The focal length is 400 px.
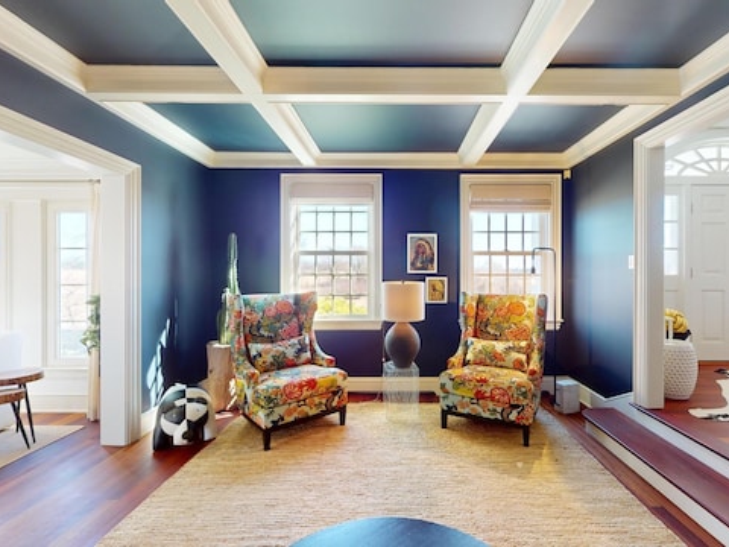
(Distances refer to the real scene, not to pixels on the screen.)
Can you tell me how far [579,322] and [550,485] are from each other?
2181 millimetres

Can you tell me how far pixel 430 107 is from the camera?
2949 millimetres

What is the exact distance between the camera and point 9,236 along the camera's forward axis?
414cm

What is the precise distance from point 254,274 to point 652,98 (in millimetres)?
3935

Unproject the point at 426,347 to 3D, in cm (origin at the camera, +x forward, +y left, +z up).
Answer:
(439, -71, -82)

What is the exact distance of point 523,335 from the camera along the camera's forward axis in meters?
3.46

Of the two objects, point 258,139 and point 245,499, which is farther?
point 258,139

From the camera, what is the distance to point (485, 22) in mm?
1987

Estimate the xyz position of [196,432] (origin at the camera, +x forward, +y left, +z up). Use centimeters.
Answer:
(322, 129, -124)

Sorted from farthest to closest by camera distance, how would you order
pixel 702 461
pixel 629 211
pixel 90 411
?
pixel 90 411, pixel 629 211, pixel 702 461

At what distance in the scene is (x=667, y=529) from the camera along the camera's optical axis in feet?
6.18

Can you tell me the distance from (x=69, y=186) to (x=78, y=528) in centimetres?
312

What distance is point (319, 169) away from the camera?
4481mm

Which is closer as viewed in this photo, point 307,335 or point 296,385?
point 296,385

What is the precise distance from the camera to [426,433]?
318 cm

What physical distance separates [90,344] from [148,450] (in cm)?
115

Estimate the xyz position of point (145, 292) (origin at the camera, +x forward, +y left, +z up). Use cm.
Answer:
(342, 177, -15)

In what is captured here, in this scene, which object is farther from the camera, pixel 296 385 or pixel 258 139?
pixel 258 139

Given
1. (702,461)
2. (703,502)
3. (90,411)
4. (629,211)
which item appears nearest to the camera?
(703,502)

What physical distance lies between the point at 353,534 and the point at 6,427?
3691 mm

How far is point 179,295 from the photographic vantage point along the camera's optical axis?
399cm

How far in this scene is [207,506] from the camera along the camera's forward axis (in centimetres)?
233

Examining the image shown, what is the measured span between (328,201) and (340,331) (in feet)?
4.82
